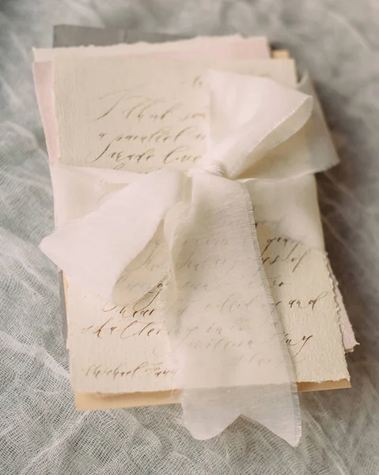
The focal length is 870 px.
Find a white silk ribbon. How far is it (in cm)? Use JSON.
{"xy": [198, 252], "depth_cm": 42.6}
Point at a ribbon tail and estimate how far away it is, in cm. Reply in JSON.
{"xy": [228, 318], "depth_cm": 42.2}
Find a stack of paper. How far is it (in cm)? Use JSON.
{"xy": [150, 138], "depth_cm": 46.3}
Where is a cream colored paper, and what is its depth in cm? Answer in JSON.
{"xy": [118, 316], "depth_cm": 41.9}
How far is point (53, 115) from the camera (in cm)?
46.8
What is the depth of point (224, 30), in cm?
55.0
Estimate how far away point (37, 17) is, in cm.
53.2
